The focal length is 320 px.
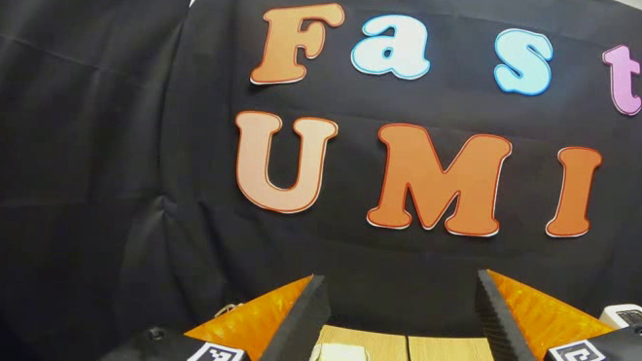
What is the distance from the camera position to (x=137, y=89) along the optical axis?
827 mm

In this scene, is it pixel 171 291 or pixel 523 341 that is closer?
pixel 523 341

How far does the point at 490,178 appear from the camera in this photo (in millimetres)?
715

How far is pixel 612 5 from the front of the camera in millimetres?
580

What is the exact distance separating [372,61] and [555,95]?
21.91 inches

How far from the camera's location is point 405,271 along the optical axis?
0.81m

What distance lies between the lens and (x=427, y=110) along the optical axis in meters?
0.77

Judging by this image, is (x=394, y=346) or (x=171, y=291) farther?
(x=171, y=291)

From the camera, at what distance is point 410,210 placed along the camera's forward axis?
0.79 meters

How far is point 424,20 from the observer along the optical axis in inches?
31.38

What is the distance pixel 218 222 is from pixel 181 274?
253mm

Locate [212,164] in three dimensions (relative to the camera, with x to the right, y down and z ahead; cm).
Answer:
(-35.5, -4.7, 97.1)

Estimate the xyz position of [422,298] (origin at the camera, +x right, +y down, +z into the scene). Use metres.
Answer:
(0.270, 0.396, 0.809)

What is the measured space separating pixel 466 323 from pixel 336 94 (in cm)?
86.4

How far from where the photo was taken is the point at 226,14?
38.30 inches

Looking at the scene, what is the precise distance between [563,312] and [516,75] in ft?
2.83

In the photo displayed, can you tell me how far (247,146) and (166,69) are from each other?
43.8cm

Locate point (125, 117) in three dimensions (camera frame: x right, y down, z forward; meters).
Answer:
(-0.608, -0.183, 0.797)

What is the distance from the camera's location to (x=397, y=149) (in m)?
0.79

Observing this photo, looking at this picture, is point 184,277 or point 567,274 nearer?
point 567,274

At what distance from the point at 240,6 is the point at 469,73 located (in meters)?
0.86
